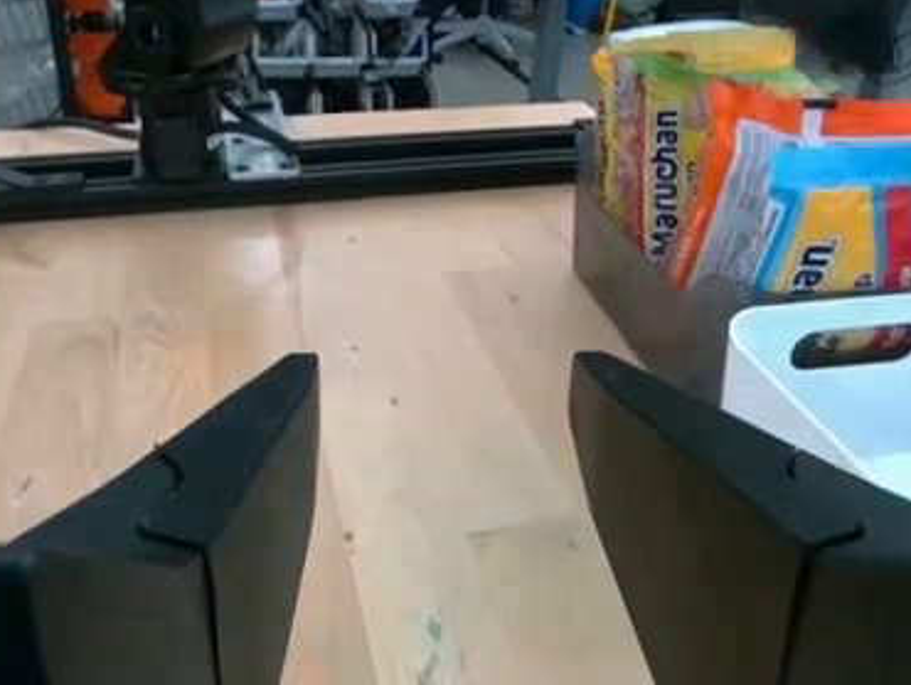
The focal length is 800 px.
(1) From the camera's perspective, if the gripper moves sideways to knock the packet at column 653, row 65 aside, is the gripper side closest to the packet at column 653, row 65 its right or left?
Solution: right
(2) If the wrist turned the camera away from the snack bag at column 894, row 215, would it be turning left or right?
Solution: left
